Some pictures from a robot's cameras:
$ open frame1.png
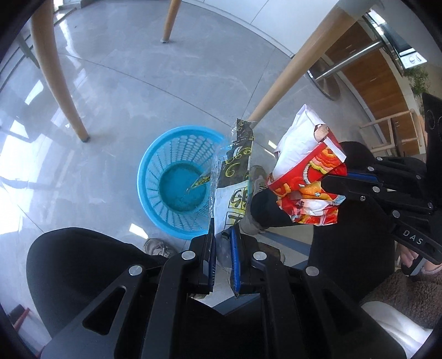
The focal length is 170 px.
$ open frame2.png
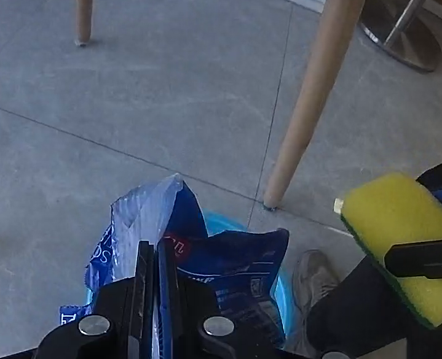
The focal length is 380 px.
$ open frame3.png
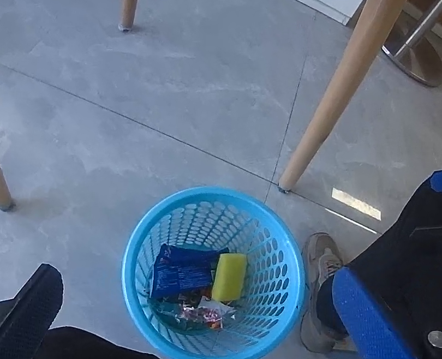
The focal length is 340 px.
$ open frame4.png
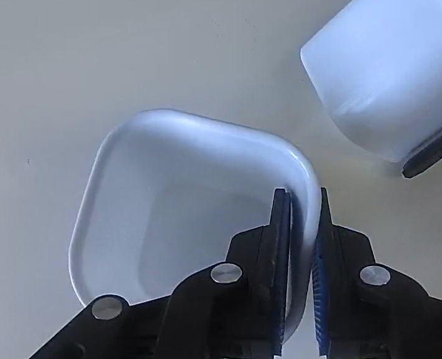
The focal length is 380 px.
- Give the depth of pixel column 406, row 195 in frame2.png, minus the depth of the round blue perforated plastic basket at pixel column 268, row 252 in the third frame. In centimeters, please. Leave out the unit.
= -35.7
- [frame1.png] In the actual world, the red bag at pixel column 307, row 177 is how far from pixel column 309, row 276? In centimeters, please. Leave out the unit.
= 10.9
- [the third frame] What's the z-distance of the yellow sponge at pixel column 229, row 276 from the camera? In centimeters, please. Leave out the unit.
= 59.7
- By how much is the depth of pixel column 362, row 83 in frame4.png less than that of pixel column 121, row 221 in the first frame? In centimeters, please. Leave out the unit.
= 40.6
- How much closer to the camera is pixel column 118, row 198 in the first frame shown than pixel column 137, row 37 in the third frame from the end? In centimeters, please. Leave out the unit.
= 47.8
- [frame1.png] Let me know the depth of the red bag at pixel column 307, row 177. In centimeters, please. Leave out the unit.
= 15.1
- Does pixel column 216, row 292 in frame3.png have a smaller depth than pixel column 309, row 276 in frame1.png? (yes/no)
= no
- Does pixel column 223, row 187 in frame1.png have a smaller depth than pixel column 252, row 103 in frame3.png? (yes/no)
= yes
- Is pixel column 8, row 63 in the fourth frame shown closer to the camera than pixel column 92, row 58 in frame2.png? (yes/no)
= yes
